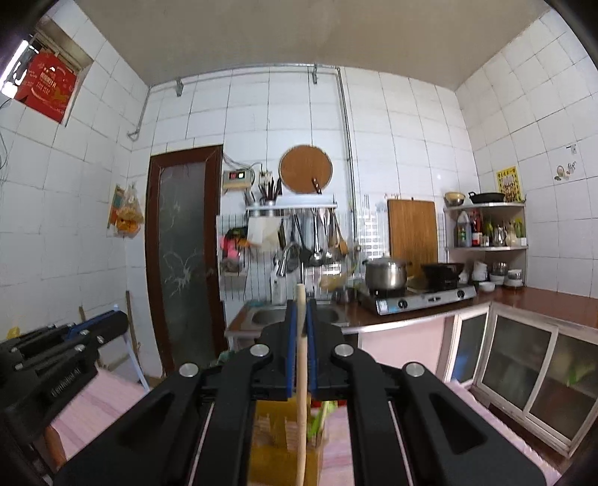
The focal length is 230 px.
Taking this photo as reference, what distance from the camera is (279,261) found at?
148.2cm

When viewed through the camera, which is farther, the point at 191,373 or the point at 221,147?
the point at 221,147

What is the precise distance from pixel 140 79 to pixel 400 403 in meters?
2.543

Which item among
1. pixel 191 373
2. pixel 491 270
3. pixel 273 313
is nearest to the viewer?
pixel 191 373

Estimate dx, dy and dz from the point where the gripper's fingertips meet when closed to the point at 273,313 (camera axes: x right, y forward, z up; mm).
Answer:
(-152, 1131, -348)

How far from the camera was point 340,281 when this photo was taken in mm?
1524

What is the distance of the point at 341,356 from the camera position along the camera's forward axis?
2.94 inches

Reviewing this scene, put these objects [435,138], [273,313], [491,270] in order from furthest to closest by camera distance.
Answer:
[435,138] > [491,270] > [273,313]

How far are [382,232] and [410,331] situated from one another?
76.2 cm

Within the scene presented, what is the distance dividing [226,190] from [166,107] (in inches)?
41.85

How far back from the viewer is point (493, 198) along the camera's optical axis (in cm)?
123.7

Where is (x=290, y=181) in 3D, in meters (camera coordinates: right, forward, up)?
(-0.062, 1.544, 0.441)

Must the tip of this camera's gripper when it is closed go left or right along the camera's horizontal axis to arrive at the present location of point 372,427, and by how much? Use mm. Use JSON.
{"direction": "right", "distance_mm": 18}

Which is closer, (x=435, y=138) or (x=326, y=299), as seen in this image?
(x=326, y=299)

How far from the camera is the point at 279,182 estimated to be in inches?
60.63

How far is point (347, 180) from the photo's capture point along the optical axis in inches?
62.34

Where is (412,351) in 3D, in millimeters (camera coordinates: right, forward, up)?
(627, 1072, -591)

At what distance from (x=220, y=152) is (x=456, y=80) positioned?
7.922 feet

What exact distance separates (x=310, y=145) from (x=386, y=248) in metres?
0.937

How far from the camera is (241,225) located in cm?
153.5

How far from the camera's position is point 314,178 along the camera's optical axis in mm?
1555

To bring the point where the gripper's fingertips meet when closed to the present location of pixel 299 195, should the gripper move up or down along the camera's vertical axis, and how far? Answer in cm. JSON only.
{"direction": "up", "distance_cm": 37.4}

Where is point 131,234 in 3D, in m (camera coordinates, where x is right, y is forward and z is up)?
(-1.363, 1.507, 0.089)

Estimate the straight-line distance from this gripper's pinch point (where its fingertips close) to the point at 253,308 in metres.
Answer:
1.307

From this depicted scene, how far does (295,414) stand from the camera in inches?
10.89

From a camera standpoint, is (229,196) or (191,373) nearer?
(191,373)

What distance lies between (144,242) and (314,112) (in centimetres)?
167.9
